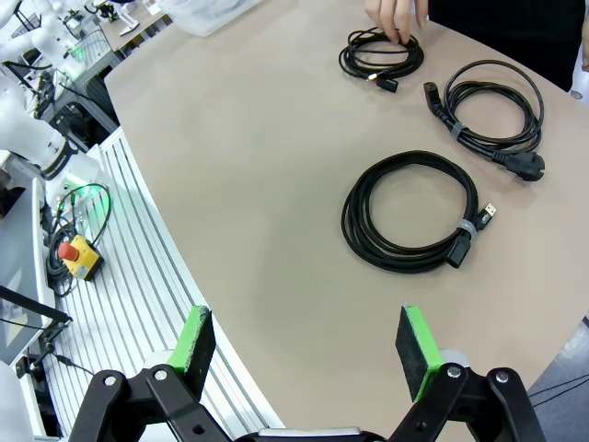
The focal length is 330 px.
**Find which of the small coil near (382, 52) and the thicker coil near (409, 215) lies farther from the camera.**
the small coil

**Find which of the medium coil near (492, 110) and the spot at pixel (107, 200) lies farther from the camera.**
the spot at pixel (107, 200)

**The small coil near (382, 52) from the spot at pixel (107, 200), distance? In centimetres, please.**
74.4 cm

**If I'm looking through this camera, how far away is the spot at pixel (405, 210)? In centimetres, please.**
36.8 cm

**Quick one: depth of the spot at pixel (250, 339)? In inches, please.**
14.0 in

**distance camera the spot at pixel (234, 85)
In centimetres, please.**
57.7 cm

